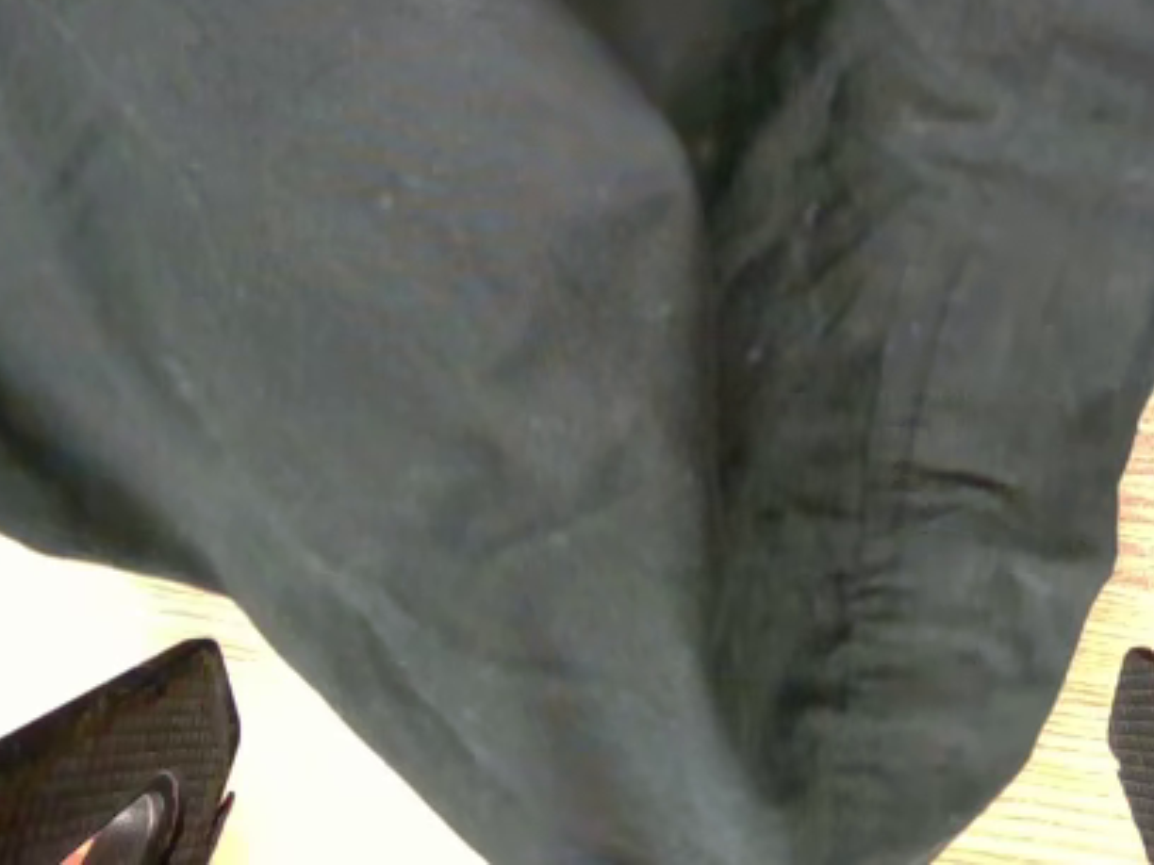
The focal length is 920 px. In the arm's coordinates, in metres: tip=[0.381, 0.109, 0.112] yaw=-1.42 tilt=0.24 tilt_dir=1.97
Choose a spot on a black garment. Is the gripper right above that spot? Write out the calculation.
Black garment: at (799, 213)
Spot straight below the gripper: (818, 274)
Offset right in the picture ~ -0.004 m
Offset up in the picture ~ 0.013 m
Picture right, in the arm's axes = (cos(yaw), sin(yaw)) = (cos(-1.42), sin(-1.42)) = (0.150, -0.989)
Picture up, in the arm's axes = (-sin(yaw), cos(yaw)) = (0.989, 0.150)
Move = offset right * picture right + offset up * picture up = -0.004 * (0.150, -0.989) + 0.013 * (0.989, 0.150) = (0.012, 0.006) m
Goal = tip + move = (0.381, 0.109) + (0.012, 0.006) = (0.393, 0.115) m
Distance to move = sqrt(0.012**2 + 0.006**2) = 0.013 m
Lined up (within 0.02 m)? 0.013 < 0.02, so yes
